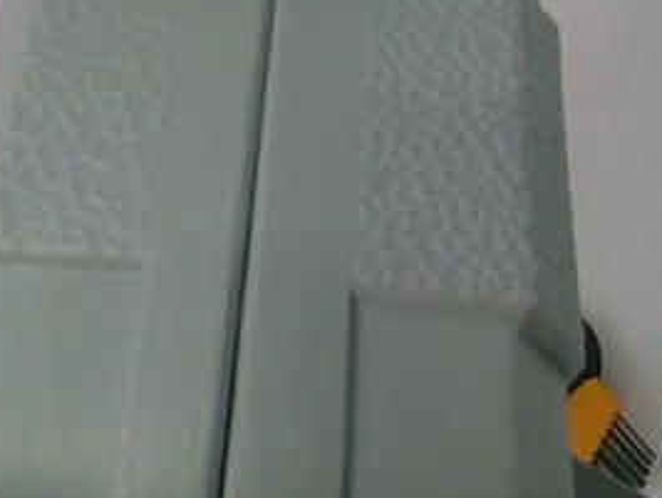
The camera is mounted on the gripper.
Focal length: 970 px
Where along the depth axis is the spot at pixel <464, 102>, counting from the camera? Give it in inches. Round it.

About 3 inches.

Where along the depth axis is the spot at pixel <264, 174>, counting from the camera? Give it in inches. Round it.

About 3 inches.

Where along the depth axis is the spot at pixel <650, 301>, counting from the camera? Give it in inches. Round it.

About 16 inches.

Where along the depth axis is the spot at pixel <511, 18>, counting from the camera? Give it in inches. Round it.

About 3 inches.

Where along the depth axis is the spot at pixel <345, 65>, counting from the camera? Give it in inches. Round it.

About 3 inches.

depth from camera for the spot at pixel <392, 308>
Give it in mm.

About 63 millimeters.

